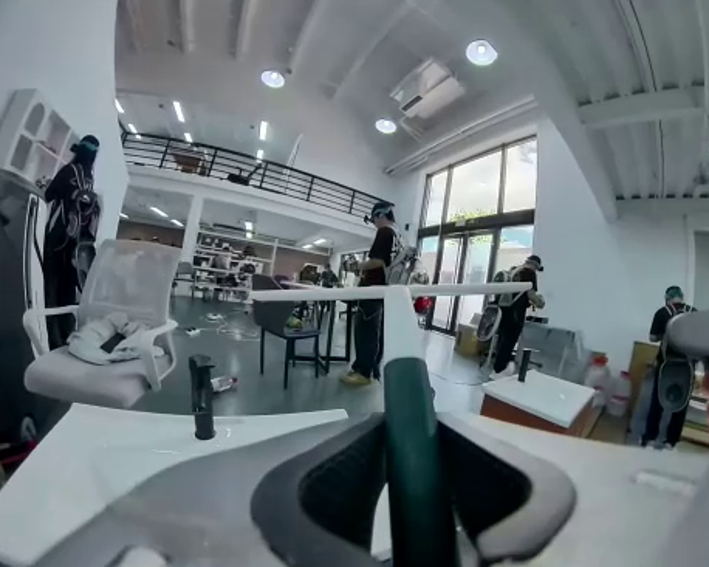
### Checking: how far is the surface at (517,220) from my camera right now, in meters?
The surface at (517,220) sits about 3.510 meters away.

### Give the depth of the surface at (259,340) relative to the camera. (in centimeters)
It's 278.3 centimeters away.

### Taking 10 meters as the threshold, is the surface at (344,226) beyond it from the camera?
no

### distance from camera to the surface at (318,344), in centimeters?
The depth is 189.7 centimeters.

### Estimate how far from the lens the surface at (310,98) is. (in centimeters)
566.1 centimeters, roughly.

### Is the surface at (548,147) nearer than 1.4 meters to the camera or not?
no

